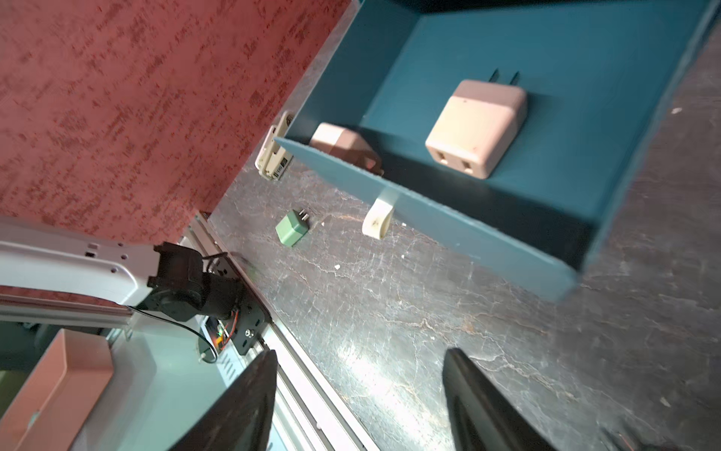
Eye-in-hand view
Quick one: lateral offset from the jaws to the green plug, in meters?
Left 0.11 meters
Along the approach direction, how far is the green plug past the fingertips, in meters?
About 0.31 meters
